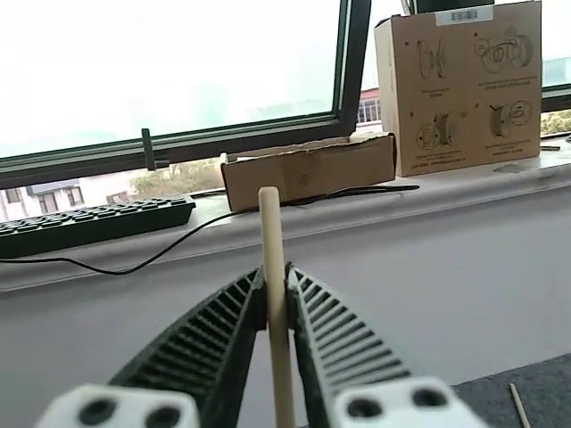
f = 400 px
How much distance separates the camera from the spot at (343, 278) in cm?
Estimated at 44.6 cm.
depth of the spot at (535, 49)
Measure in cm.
It's roughly 50.6 cm from the lens.
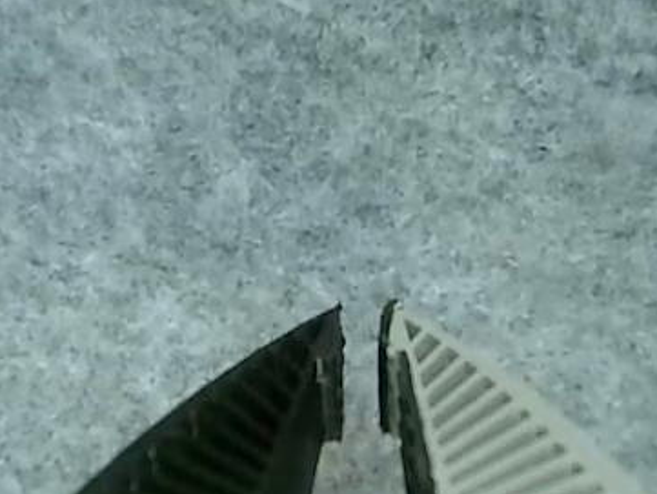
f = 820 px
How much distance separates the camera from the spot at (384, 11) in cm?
Estimated at 12.7 cm.
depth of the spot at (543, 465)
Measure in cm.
It's roughly 9.0 cm from the lens.
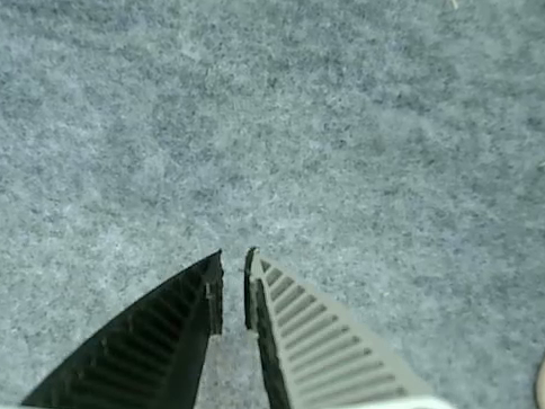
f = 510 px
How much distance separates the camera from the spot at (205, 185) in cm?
Estimated at 13.6 cm.
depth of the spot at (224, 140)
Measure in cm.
It's roughly 13.4 cm from the lens.
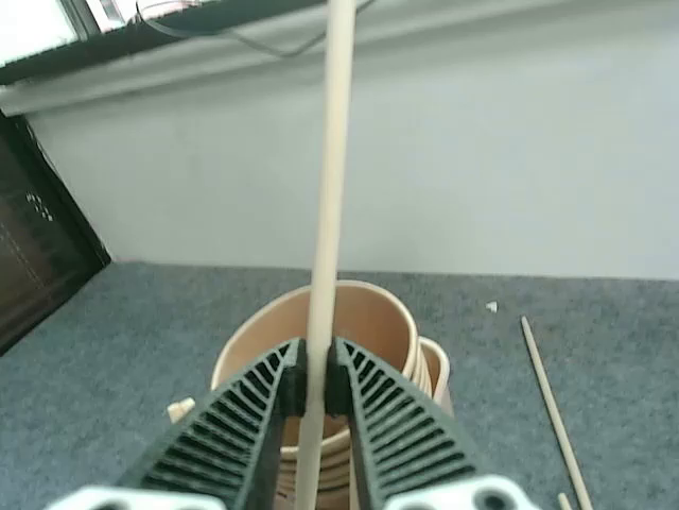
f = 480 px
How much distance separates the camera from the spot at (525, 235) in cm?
Estimated at 42.9 cm.
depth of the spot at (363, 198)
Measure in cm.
It's roughly 47.2 cm from the lens.
